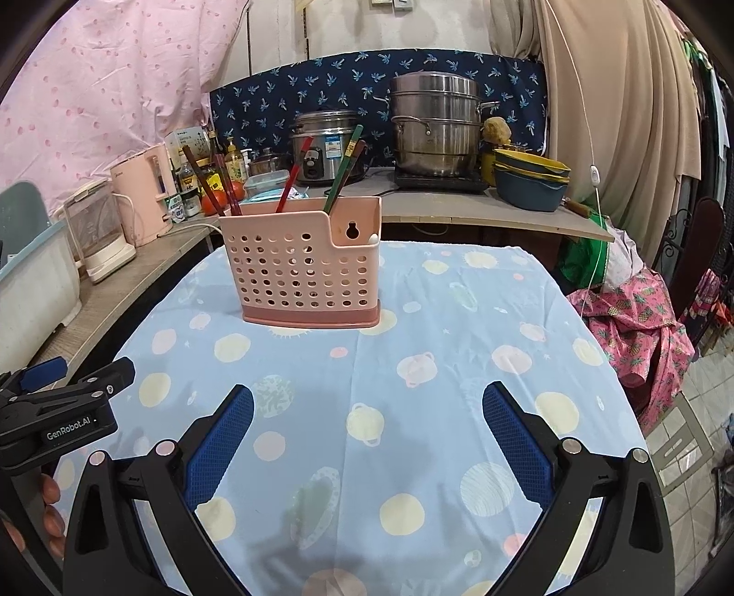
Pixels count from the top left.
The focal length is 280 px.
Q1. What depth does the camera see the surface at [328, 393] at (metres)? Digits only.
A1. 0.269

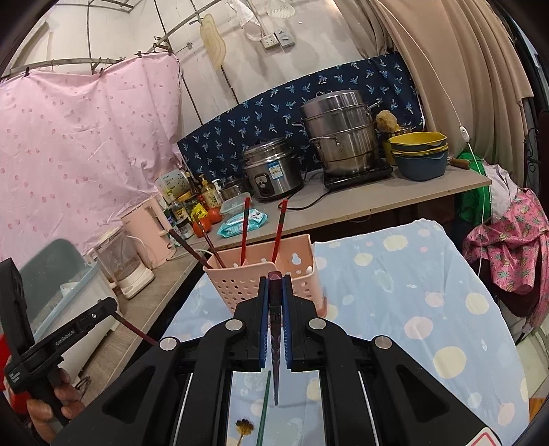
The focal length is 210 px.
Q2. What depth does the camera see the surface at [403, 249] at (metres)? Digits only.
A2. 0.420

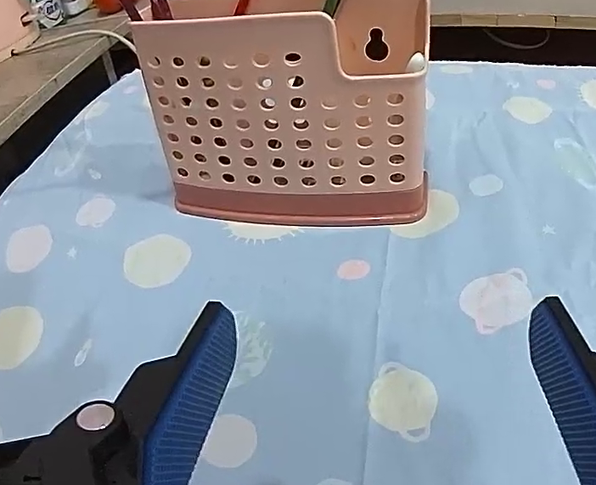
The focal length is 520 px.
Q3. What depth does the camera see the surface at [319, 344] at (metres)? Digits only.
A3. 0.284

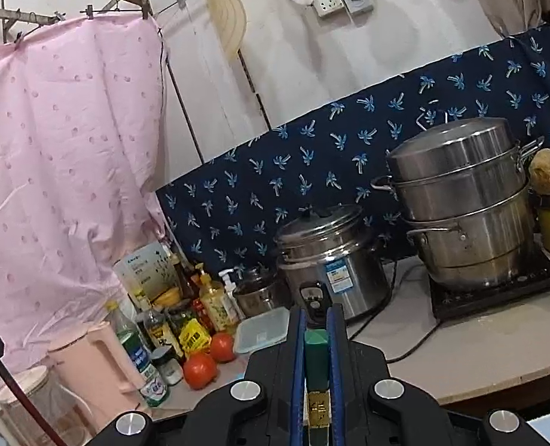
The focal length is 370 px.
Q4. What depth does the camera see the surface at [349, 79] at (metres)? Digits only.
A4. 1.085

